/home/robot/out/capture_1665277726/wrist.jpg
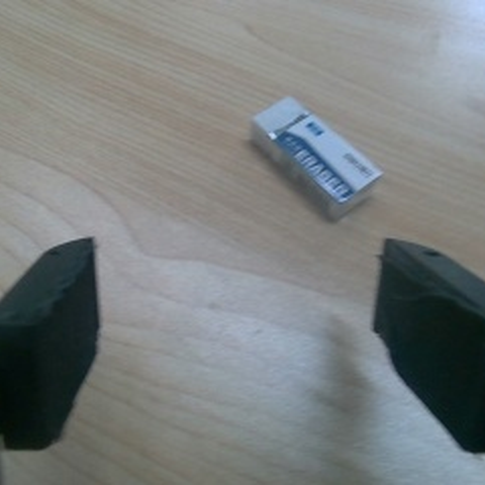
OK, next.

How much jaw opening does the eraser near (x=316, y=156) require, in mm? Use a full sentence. A gripper closing on the eraser near (x=316, y=156) needs an opening of about 19 mm.
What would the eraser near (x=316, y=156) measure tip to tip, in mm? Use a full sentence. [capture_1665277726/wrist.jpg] At full length, the eraser near (x=316, y=156) measures close to 44 mm.
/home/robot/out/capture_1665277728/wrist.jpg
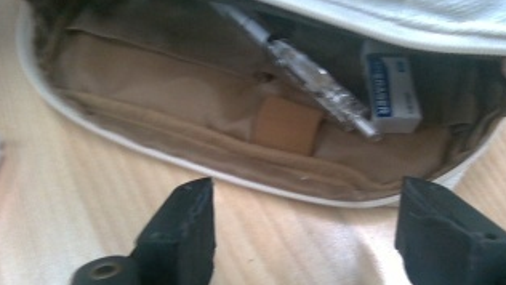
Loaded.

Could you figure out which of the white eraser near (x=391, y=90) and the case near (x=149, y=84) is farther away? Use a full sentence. Looking at the white eraser near (x=391, y=90) and the case near (x=149, y=84), the one further back is the case.
